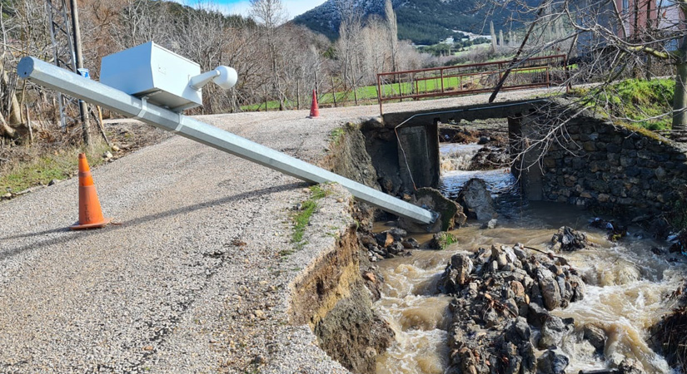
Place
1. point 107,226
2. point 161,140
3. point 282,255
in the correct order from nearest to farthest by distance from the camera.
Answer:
point 282,255 → point 107,226 → point 161,140

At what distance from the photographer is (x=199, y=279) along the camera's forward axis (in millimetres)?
6086

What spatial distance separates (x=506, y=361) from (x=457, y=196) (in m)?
8.32

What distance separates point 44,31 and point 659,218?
18.4 m

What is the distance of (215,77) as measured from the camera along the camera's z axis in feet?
20.8

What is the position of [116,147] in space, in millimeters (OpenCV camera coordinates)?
(-6143, -1073, 14984)

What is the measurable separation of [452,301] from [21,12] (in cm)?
1498

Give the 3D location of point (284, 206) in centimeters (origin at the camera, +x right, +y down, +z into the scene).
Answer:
(-90, 30, 839)

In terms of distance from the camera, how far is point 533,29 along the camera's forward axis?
10688 millimetres

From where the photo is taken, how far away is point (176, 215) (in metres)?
8.27

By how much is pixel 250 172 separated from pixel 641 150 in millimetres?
8769

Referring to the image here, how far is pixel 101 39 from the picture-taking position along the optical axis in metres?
33.9

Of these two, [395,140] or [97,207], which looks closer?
[97,207]

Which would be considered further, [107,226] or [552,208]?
[552,208]

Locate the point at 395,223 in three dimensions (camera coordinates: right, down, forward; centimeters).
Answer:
(132, 94, 1395)

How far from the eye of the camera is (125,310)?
5.45 metres

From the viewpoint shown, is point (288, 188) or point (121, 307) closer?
point (121, 307)

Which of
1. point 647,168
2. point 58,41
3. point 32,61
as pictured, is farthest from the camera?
point 58,41

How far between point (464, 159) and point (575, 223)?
797 centimetres

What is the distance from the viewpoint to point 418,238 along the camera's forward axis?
12844mm

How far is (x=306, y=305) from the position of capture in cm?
611

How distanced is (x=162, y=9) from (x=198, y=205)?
38.3m

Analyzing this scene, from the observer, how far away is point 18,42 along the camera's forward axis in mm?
17109
